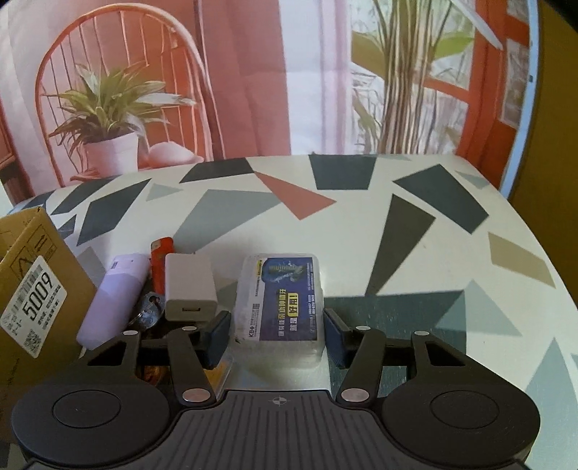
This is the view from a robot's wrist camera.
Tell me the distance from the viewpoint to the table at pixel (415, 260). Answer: About 21.6cm
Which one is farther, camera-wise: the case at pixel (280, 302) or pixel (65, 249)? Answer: Pixel (65, 249)
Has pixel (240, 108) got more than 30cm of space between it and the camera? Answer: Yes
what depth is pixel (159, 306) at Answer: About 18.8cm
